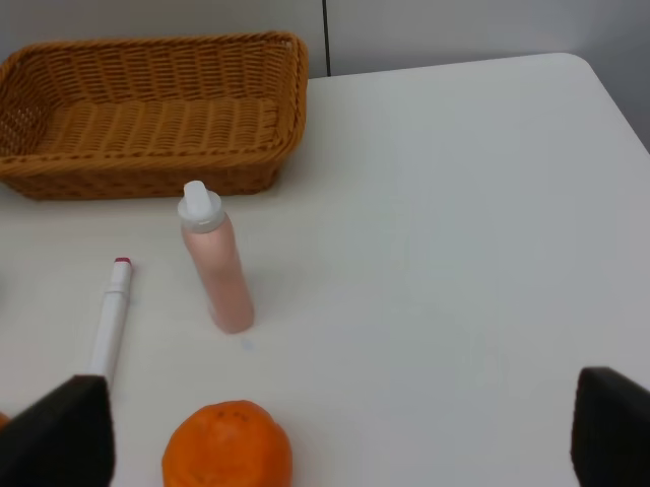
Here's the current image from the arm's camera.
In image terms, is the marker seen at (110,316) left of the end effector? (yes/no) yes
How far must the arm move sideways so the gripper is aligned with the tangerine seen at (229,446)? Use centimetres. left by 5.6 centimetres
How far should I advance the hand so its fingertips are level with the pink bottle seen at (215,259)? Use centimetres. 24.4 centimetres
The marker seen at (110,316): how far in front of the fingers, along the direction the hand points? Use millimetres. 303 millimetres
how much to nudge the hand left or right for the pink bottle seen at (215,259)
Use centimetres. left by 6.9 centimetres
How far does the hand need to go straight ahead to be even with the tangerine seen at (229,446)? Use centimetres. 17.2 centimetres
